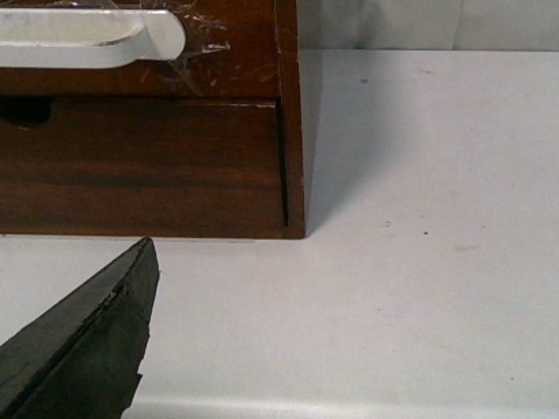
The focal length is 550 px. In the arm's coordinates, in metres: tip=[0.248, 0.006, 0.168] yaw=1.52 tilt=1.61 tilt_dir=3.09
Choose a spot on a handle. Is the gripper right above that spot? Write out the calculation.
Handle: pixel (40, 34)
Going straight down, the gripper lands: below the picture
Offset right in the picture ≈ -0.168 m
Offset up in the picture ≈ 0.213 m
Picture right, in the arm's axes = (cos(yaw), sin(yaw)) = (cos(1.52), sin(1.52)) = (0.051, 0.999)
Picture up, in the arm's axes = (-sin(yaw), cos(yaw)) = (-0.999, 0.051)
Move = offset right × picture right + offset up × picture up = -0.168 × (0.051, 0.999) + 0.213 × (-0.999, 0.051) = (-0.221, -0.157) m
New position = tip + move = (0.248, 0.006) + (-0.221, -0.157) = (0.027, -0.151) m
Distance to move = √((-0.221)² + (-0.157)²) = 0.271 m
Lined up (within 0.02 m)? 0.271 ≥ 0.02, so no
